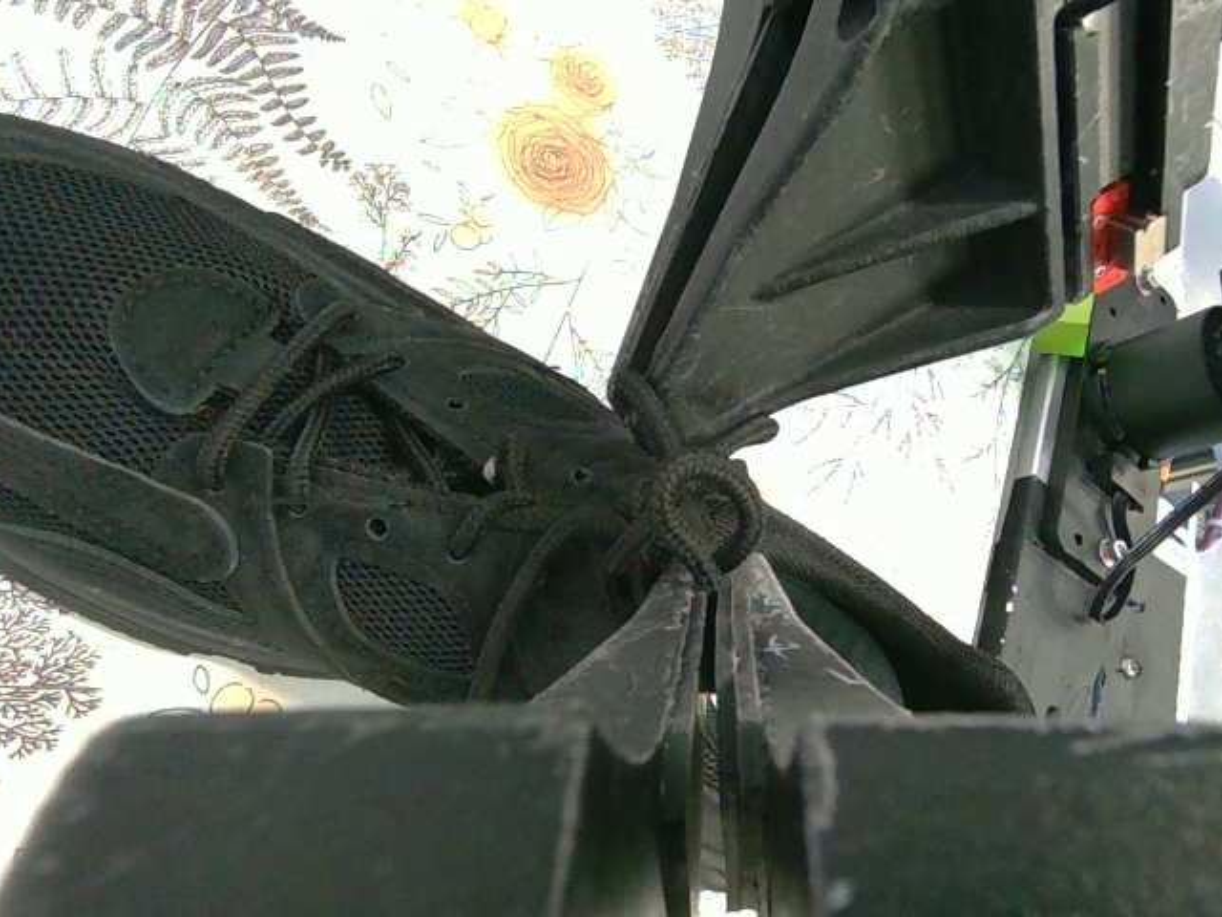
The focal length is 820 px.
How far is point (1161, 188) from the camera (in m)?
0.13
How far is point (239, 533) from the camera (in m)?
0.15
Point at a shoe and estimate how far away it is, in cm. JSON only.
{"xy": [251, 457], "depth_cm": 14.7}
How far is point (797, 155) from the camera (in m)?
0.12
